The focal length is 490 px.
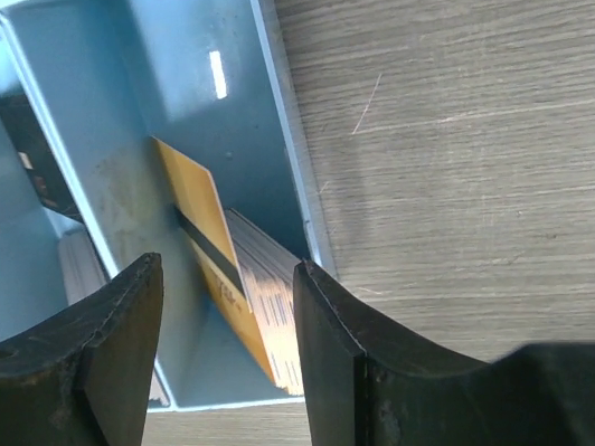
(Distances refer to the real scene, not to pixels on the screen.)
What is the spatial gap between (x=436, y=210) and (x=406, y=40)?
0.078 meters

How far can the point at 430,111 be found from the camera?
0.689 feet

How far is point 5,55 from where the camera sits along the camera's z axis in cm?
20.7

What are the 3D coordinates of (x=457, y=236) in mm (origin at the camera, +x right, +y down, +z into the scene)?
(74, 6, 237)

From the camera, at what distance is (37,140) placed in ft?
0.708

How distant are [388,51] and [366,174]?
5.4 centimetres

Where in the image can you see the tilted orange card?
[202,207]

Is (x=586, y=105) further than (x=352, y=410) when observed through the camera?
Yes

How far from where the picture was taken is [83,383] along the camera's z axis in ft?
0.216

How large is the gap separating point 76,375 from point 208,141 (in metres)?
0.165

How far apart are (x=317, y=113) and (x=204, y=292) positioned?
100mm

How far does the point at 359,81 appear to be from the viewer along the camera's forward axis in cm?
20.6

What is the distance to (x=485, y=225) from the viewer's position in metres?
0.233

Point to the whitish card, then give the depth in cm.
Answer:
(270, 274), 16.5 cm

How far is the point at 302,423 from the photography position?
307mm

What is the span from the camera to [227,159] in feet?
0.726

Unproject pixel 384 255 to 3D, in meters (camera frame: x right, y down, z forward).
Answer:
(0.041, 0.016, 0.245)

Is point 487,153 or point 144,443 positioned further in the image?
point 144,443

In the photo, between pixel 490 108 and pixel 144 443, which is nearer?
pixel 490 108
